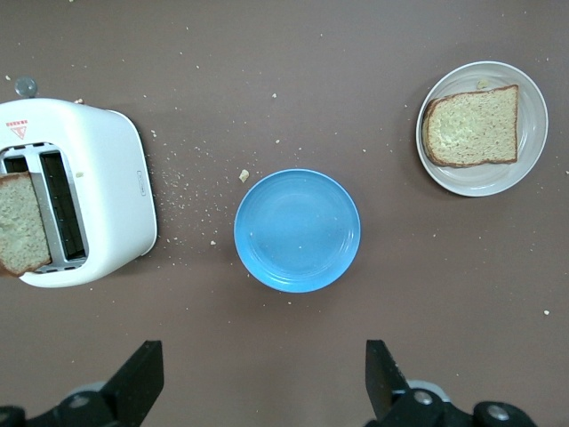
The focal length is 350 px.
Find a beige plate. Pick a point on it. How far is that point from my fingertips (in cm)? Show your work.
Where the fingertips would meet: at (265, 347), depth ~ 16.4 cm
Beige plate: at (534, 134), depth ~ 51.7 cm
Ahead = object depth - fingertip depth = 51.7 - 16.4 = 35.3 cm
Right of the fingertips ~ 38.5 cm
Down from the fingertips ~ -18.7 cm
Straight-line distance = sqrt(ahead**2 + right**2 + down**2) = sqrt(35.3**2 + 38.5**2 + (-18.7)**2) = 55.5 cm
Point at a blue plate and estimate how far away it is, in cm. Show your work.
Location: (299, 229)
Opposite edges: (234, 231), (360, 231)
Apparent span = 360 - 234 = 126 px
Real span ~ 19.8 cm
Depth = focal length * real span / apparent span = 350 * 19.8 / 126 = 55.0 cm
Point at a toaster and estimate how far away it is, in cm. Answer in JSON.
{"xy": [99, 195], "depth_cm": 40.1}
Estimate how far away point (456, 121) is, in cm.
51.1
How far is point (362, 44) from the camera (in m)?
0.516
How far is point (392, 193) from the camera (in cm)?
55.2
